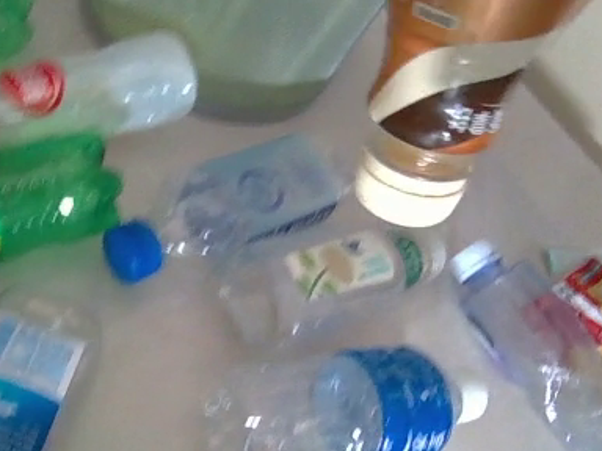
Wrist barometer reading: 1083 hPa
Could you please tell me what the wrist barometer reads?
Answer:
The wrist barometer reads 1083 hPa.
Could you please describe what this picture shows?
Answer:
A slightly blurry view of many plastic bottles, mostly clear with some green and one brown, lying scattered on a pale surface.
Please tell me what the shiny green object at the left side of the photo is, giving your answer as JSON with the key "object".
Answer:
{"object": "plastic bottle"}
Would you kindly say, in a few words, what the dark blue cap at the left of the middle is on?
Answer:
A clear plastic bottle
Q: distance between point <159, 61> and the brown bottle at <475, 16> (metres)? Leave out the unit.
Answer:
0.258
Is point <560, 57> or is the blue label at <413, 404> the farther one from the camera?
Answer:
point <560, 57>
